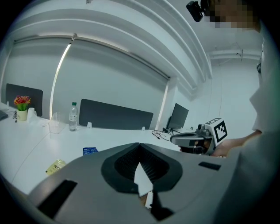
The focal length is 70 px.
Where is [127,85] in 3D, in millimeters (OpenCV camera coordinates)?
(-168, -378, 896)

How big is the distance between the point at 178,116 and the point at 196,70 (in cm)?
174.5

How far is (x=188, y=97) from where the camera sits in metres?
1.570

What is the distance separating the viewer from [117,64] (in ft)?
2.502

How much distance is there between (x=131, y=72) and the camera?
882 millimetres

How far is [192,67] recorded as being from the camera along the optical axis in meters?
1.260

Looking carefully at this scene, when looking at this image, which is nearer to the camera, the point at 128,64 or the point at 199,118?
the point at 128,64

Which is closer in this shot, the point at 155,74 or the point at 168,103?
the point at 155,74

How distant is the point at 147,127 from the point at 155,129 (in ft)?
1.740

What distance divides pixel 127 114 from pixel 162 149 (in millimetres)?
620

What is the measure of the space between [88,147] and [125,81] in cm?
85.1

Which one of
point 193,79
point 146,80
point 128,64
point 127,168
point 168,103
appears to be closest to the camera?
point 127,168

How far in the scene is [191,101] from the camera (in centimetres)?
168.4

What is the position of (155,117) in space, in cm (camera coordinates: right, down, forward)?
(31.1, 10.8, 128.5)

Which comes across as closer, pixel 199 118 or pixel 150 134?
pixel 150 134

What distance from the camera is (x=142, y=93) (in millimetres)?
1036

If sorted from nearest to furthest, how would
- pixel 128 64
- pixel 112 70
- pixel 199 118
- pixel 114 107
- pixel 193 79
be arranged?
pixel 114 107 → pixel 112 70 → pixel 128 64 → pixel 193 79 → pixel 199 118

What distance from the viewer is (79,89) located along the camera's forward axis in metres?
0.610

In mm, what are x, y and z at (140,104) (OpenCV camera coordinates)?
(7, -117, 1059)

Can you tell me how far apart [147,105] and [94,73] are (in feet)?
3.011

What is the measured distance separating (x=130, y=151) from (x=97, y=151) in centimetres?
36.0

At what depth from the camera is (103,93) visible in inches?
30.01

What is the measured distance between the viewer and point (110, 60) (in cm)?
70.3
